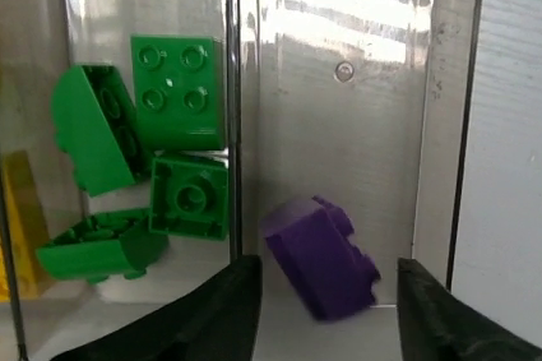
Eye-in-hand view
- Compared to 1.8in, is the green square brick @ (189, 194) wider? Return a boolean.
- False
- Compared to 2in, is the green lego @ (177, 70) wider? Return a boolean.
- False
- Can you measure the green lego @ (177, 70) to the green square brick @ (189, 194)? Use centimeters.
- 5.0cm
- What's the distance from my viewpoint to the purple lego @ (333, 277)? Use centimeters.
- 18.2cm
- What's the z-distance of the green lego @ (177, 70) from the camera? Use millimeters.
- 195mm
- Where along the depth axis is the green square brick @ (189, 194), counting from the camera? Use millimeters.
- 211mm
